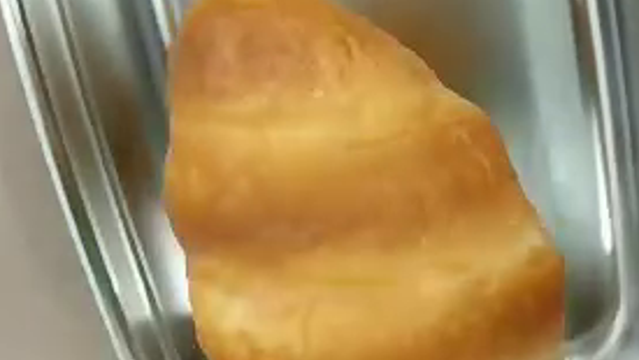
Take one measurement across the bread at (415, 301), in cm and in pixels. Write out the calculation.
True size ≈ 4.7 cm
Opposite edges: (205, 351), (560, 267)
Apparent size = √((560 − 205)² + (351 − 267)²) = 365 px
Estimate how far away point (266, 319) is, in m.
0.10
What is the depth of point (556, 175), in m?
0.21
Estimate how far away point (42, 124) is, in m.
0.15
